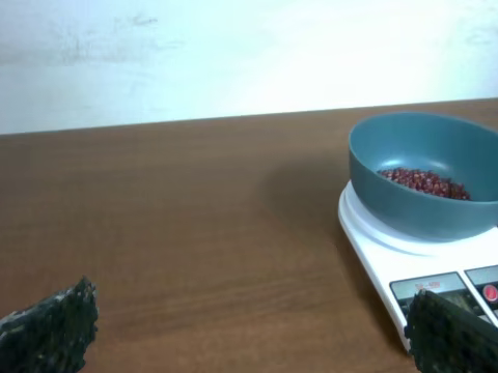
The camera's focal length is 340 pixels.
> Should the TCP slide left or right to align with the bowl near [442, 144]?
right
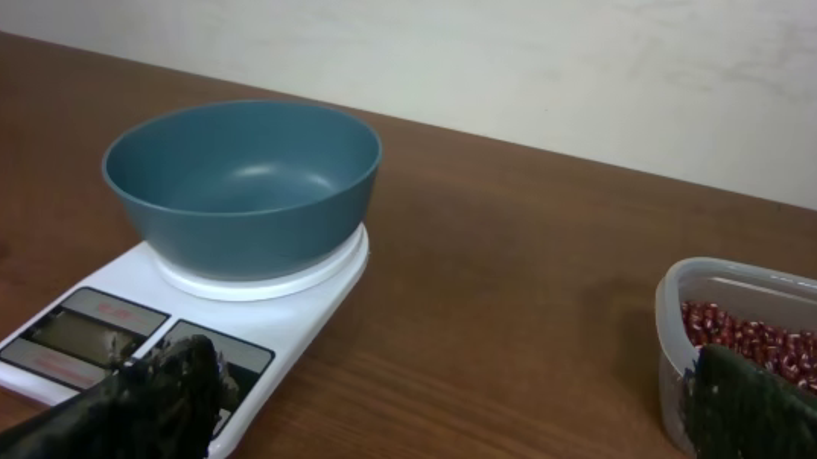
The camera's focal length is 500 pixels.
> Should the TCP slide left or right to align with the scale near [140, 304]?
left
